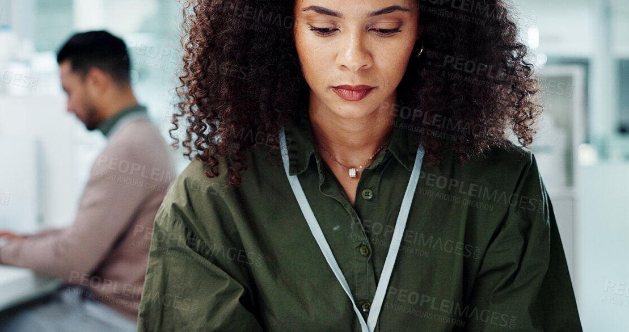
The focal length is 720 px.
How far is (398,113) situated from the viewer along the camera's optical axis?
4.14ft

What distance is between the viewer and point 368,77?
107cm

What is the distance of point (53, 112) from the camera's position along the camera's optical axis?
8.11 ft

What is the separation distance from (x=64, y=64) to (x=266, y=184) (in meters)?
1.50

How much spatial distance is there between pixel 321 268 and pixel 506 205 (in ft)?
1.01

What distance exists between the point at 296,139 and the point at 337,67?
17 centimetres

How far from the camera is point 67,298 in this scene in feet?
7.33

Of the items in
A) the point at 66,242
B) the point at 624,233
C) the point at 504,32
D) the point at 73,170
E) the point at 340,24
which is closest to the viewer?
the point at 340,24

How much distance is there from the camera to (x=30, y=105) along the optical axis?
2.44m

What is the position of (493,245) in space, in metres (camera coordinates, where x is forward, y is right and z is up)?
(1.17, 0.28, -0.12)

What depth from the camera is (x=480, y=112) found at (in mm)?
1274

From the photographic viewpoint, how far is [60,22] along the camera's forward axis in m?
3.08

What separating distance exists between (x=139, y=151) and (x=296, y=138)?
1.15m

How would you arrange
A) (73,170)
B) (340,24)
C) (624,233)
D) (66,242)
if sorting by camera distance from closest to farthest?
(340,24) → (66,242) → (73,170) → (624,233)

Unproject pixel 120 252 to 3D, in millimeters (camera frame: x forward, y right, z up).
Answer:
(2223, -610, -273)

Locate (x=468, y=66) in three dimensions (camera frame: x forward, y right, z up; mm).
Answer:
(1291, 264, 174)

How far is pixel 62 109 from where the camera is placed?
2.50 metres

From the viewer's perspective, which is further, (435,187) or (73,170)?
(73,170)

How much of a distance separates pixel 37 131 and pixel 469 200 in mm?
1783

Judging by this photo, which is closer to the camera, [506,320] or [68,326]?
[506,320]

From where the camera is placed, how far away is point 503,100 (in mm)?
1322

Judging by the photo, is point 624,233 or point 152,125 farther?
point 624,233

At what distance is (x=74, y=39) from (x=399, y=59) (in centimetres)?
160
